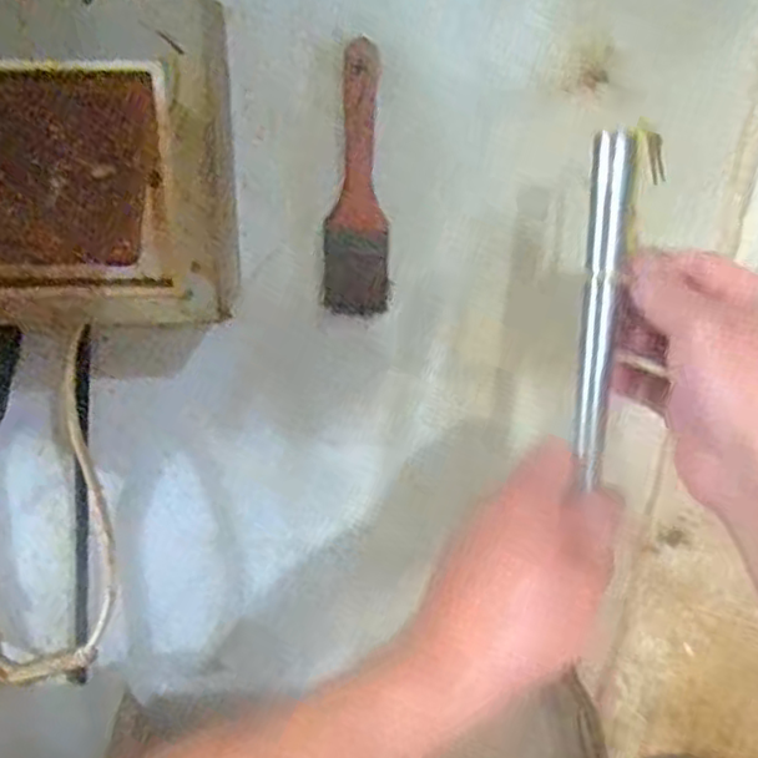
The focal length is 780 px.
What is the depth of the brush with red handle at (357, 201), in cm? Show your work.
Opposite edges: (357, 38), (355, 316)
True size ≈ 18.8 cm
Apparent size = √((357 − 355)² + (316 − 38)²) = 278 px
Distance = focal length × true size / apparent size = 780 × 18.8 / 278 = 52.7 cm
